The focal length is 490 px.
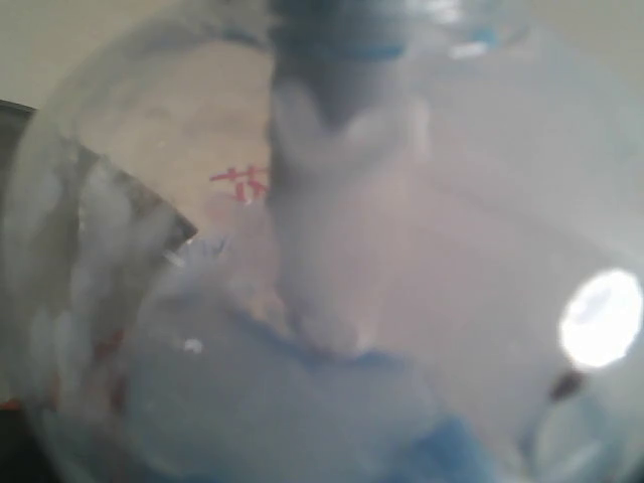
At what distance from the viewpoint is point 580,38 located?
38.9 centimetres

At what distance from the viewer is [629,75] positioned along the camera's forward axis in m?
0.393

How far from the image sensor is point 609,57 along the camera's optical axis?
1.279 feet

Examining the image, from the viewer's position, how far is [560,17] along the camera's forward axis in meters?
0.382

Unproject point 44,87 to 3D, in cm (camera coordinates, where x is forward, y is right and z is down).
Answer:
(28.9, -15.9, -7.7)

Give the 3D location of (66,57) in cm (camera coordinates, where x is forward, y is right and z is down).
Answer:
(31.2, -15.8, -10.2)

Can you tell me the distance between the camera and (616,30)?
376 mm

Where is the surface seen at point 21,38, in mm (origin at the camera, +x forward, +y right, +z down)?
(308, -184, -112)

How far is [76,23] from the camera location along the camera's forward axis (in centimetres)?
33.8

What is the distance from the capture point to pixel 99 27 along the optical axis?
34.4 cm

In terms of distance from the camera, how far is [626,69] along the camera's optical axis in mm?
391

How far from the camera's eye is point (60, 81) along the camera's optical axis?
11.70 inches
